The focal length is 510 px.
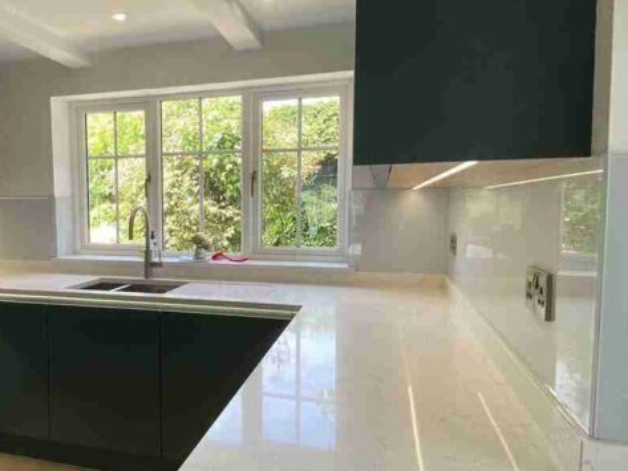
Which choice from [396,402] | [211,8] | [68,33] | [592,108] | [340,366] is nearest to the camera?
[592,108]

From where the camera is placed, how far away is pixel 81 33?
7.97ft

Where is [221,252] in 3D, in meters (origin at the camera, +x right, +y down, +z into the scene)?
(-0.56, 0.10, 2.85)

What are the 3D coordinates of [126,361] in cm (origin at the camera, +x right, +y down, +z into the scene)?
(-84, 56, 211)

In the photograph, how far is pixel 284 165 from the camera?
9.40 ft

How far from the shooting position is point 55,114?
279cm

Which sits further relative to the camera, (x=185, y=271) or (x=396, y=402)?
(x=185, y=271)

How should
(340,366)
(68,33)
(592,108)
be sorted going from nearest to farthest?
(592,108) < (340,366) < (68,33)

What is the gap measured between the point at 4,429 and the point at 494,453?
7.40 feet

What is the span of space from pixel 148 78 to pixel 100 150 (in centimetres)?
62

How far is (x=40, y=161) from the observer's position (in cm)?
280

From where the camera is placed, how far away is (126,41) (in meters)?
2.60

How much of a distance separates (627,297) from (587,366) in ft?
0.40

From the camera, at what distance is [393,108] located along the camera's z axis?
872 millimetres

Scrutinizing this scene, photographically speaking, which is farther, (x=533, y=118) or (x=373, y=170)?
(x=373, y=170)

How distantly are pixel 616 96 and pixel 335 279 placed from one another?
6.44 ft

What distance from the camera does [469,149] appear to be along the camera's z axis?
2.85ft

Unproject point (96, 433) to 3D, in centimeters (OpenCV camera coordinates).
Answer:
(-101, 91, 214)

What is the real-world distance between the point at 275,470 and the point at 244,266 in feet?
6.41

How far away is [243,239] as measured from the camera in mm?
2885

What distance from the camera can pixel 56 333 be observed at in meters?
2.13

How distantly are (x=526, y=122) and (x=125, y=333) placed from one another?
5.91 feet
